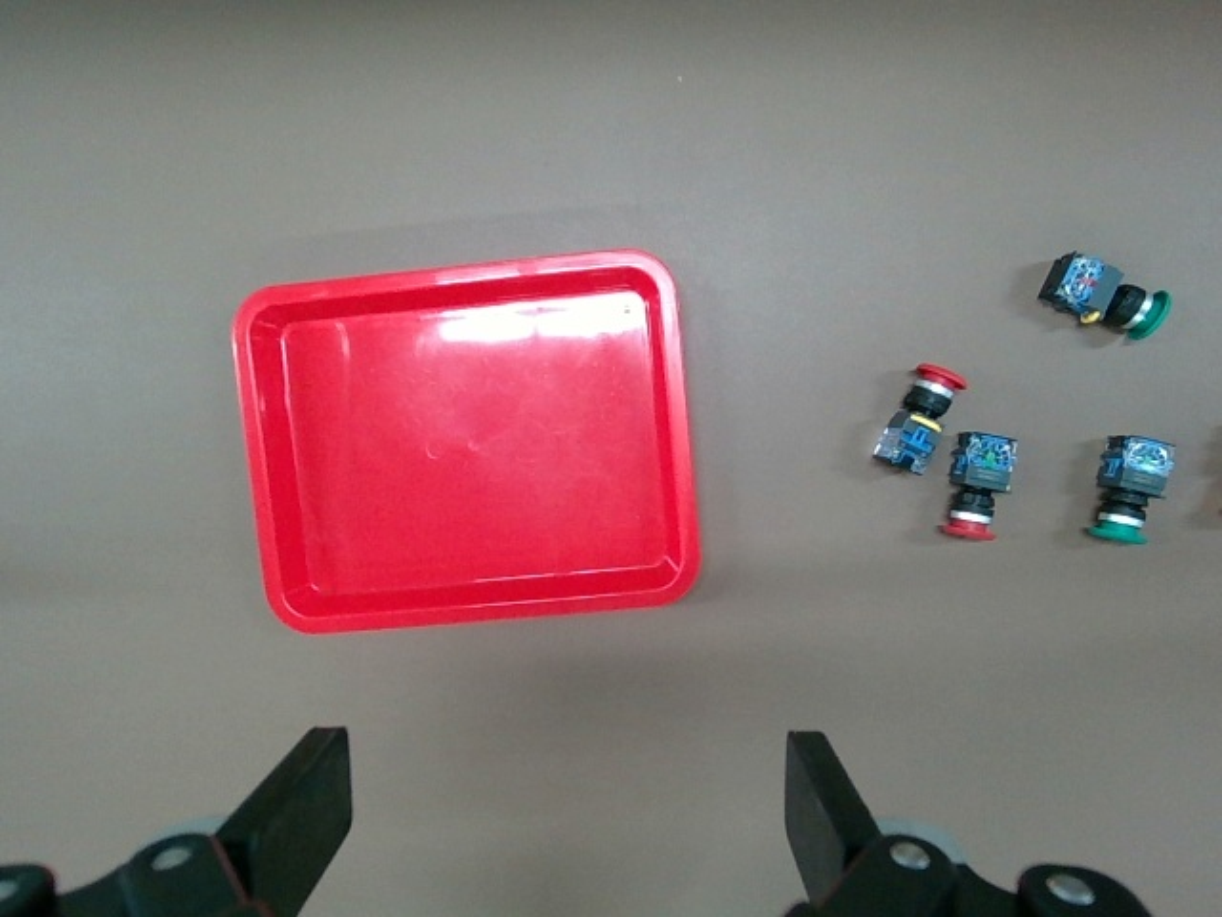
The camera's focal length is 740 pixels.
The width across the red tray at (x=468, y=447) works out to 0.330 m.
